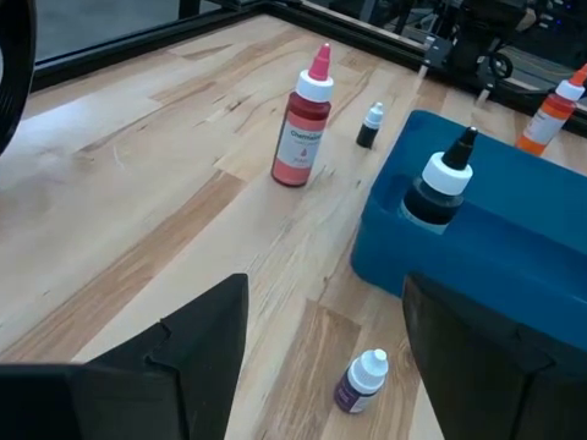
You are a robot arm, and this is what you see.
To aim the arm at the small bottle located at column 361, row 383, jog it 2.4 centimeters to the right and 8.7 centimeters down.
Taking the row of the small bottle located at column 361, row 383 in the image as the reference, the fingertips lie above it.
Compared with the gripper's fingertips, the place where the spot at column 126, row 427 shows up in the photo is lower.
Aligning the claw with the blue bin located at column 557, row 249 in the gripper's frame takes 24.5 centimeters to the right and 9.8 centimeters down.
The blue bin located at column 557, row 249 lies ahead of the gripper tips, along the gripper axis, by 25.3 centimeters.
